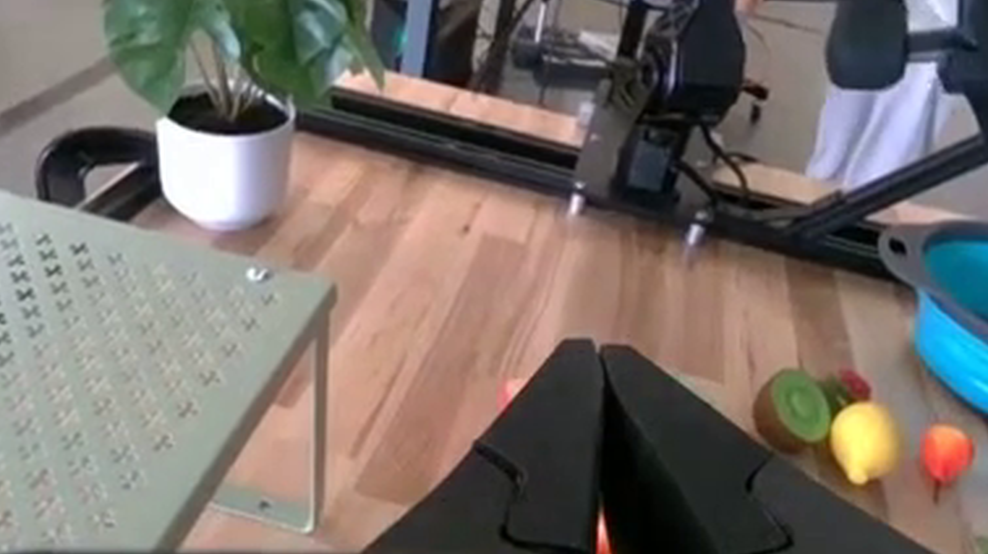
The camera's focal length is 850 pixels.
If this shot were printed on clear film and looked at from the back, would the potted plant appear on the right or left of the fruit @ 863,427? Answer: Right.
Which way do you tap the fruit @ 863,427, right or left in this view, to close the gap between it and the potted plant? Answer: Left.
